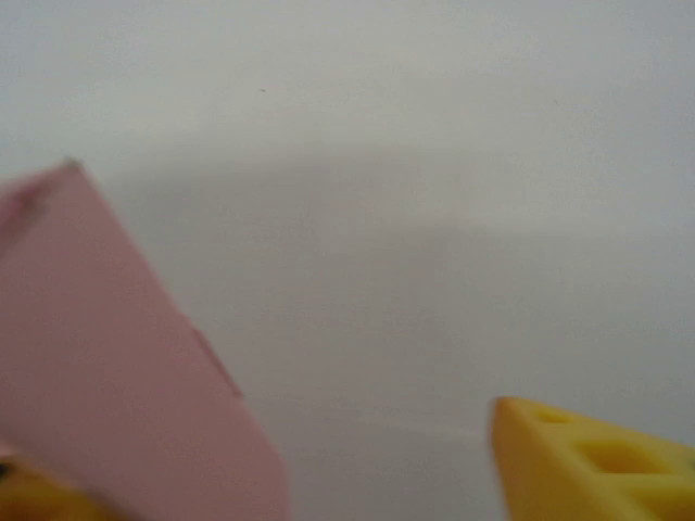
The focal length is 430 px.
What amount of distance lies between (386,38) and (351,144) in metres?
0.086

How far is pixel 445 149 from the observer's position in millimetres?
233

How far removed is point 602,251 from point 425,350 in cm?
9.5

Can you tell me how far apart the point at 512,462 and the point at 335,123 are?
20.8 centimetres

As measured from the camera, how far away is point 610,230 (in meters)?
0.200

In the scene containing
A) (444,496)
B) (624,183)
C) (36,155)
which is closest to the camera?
(444,496)

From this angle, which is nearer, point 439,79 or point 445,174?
point 445,174

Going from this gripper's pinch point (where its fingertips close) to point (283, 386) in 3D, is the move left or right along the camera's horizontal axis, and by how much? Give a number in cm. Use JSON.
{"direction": "left", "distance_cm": 3.1}

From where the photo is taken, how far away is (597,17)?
253mm

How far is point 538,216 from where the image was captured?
20.9cm

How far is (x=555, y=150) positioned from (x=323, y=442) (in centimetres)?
18.6

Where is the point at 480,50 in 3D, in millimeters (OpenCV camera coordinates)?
(80, -128, 258)

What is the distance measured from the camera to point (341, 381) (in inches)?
7.49

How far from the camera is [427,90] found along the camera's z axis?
0.252 metres

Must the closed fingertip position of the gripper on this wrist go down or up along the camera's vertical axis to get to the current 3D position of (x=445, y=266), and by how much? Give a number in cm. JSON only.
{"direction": "up", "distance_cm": 3.3}

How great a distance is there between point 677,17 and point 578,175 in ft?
0.409

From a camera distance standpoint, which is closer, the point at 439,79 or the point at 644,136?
the point at 644,136

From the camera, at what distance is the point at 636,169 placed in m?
0.210

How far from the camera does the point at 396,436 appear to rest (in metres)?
0.177

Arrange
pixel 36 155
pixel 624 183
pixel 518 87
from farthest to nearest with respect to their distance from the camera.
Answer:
pixel 36 155 → pixel 518 87 → pixel 624 183

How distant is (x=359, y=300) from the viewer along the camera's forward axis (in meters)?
0.205

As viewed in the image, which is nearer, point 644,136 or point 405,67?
point 644,136

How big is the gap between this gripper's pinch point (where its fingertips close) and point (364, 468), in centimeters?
9.5

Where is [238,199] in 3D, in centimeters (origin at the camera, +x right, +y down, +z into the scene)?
(-6.3, -3.5, 24.1)

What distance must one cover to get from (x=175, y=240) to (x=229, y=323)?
62 millimetres

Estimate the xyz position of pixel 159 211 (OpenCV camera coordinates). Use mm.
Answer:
(-111, -28, 245)

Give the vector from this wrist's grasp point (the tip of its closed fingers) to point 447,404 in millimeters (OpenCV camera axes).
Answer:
(41, 26, 86)
